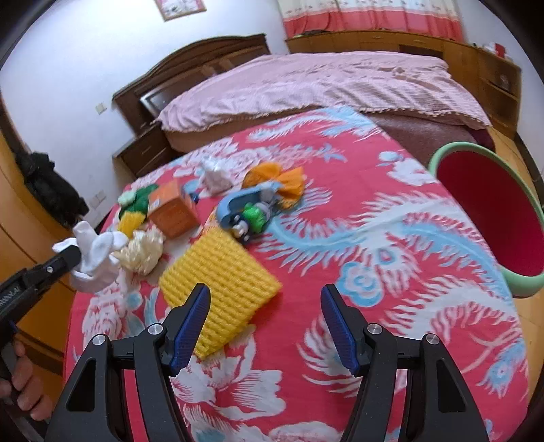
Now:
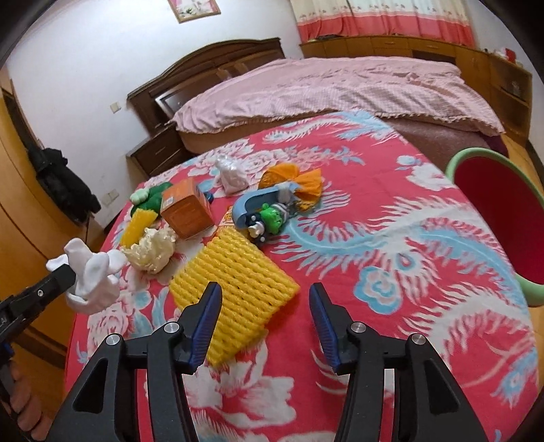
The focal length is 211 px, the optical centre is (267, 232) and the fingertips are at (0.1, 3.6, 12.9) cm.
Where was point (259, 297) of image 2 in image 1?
[242, 295]
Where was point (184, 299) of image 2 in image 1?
[173, 296]
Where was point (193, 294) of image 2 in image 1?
[181, 291]
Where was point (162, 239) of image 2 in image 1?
[150, 242]
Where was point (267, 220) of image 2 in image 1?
[250, 219]
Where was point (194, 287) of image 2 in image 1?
[182, 284]
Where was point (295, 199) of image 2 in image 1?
[278, 198]
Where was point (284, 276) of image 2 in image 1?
[267, 274]
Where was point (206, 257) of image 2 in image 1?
[193, 256]
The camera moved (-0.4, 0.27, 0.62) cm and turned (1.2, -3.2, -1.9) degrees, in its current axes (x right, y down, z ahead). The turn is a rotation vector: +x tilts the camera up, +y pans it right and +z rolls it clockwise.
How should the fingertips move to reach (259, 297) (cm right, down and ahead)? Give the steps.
Same point in image 1: (242, 295)
Lens distortion: small
Corrected for the turn = (242, 295) rotated by (-1.2, 3.2, 1.9) degrees = (252, 299)
Shift in x = 252 - 259 = -7 px, too small to triangulate
Depth by eye ~ 13.3 cm
Right of the camera = (x - centre x) * depth / focal length = (259 - 267) * 13.3 / 211 = -0.5 cm
Down from the camera = (y - centre y) * depth / focal length = (297 - 232) * 13.3 / 211 = 4.1 cm
Offset = (right, down, depth) - fingertips = (-0.5, 4.1, 13.3) - (0.1, 3.6, 12.9) = (-0.6, 0.5, 0.4) cm
Between the fingers? yes
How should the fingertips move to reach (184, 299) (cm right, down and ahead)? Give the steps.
Same point in image 1: (173, 296)
Lens distortion: too large to triangulate
Depth by eye ~ 14.4 cm
Right of the camera ~ -6.2 cm
Down from the camera ~ 5.0 cm
Offset = (right, down, depth) - fingertips = (-6.2, 5.0, 14.4) - (0.1, 3.6, 12.9) = (-6.3, 1.4, 1.5) cm
Between the fingers? no
